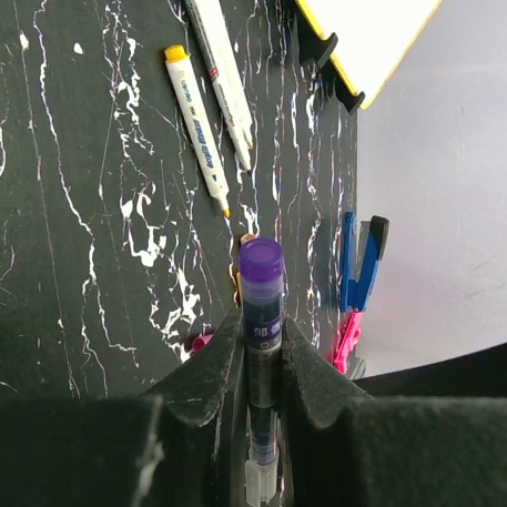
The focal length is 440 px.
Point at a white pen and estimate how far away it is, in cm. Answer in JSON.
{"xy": [180, 67], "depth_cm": 23.9}
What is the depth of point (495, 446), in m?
0.032
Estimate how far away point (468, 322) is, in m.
0.727
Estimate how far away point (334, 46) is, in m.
0.403
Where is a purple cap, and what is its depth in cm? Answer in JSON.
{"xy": [261, 254], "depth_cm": 10.5}
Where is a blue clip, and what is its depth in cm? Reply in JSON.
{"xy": [355, 294], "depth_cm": 65.2}
